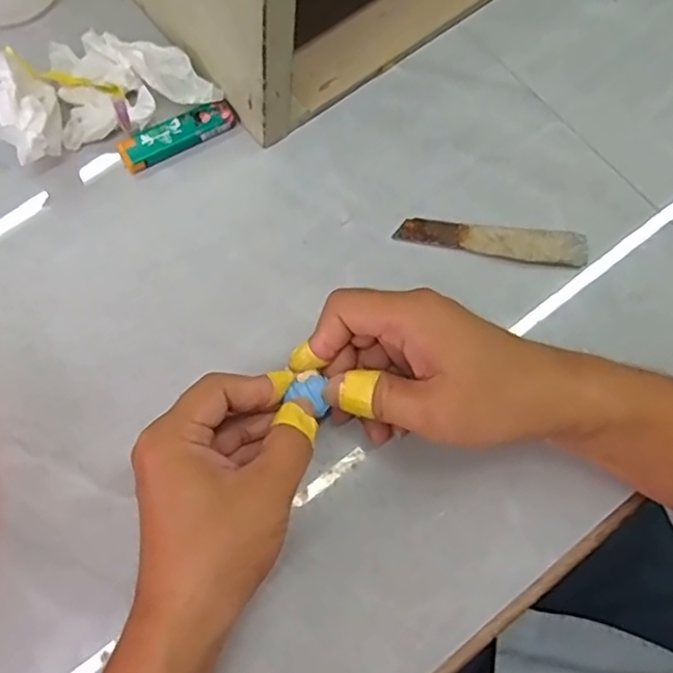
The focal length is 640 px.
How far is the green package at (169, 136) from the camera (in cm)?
43.1
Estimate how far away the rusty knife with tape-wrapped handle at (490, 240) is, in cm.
40.9
